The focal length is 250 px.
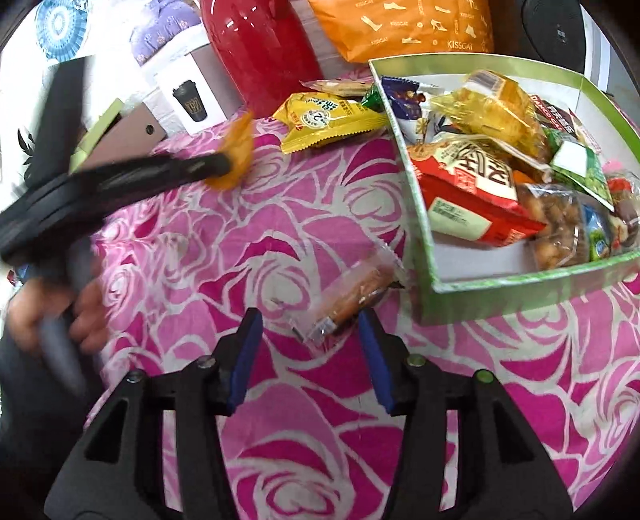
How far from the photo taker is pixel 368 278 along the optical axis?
129 millimetres

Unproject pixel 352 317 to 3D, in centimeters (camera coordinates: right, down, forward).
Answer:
(2.5, 3.8, 13.8)

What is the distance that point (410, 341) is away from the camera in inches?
4.76

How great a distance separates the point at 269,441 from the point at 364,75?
417 millimetres

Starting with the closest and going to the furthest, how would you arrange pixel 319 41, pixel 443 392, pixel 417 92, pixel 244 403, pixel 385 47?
pixel 443 392
pixel 244 403
pixel 417 92
pixel 385 47
pixel 319 41

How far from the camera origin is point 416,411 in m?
0.053

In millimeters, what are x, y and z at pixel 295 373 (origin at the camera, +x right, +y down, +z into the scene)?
(-8, 70, 130)

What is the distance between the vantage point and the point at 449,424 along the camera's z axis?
87 mm

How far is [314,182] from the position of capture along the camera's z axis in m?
0.203

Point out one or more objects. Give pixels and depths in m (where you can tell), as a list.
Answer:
- yellow foil snack packet (326, 119): 0.188 m
- crinkled orange plastic bag (404, 28)

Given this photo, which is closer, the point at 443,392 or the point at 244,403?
the point at 443,392

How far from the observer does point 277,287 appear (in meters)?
0.163

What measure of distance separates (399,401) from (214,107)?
444 millimetres

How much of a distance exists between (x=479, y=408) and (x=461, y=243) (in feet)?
0.350

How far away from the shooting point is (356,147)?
0.690 feet

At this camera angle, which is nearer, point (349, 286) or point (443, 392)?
point (443, 392)

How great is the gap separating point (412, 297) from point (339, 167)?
0.417 feet

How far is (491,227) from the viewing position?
0.100m
